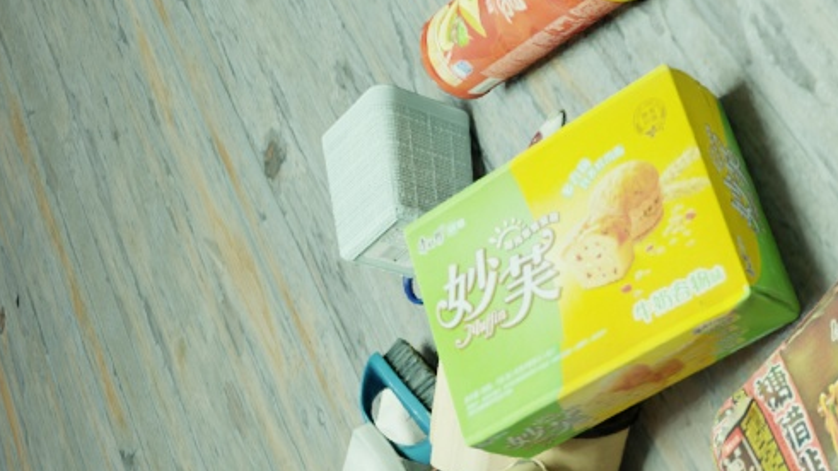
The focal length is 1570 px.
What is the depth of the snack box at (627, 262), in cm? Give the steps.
Edge pixels: (437, 355), (755, 185)
Physical size ≈ 21.7 cm
Size in the image = √((755 − 437)² + (355 − 185)²) = 361 px
Depth = focal length × physical size ÷ size in the image = 1570 × 21.7 ÷ 361 = 94.4 cm
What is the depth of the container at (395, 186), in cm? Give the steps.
Edge pixels: (397, 87), (397, 274)
Physical size ≈ 14.2 cm
Size in the image = 274 − 87 = 187 px
Depth = focal length × physical size ÷ size in the image = 1570 × 14.2 ÷ 187 = 119.2 cm
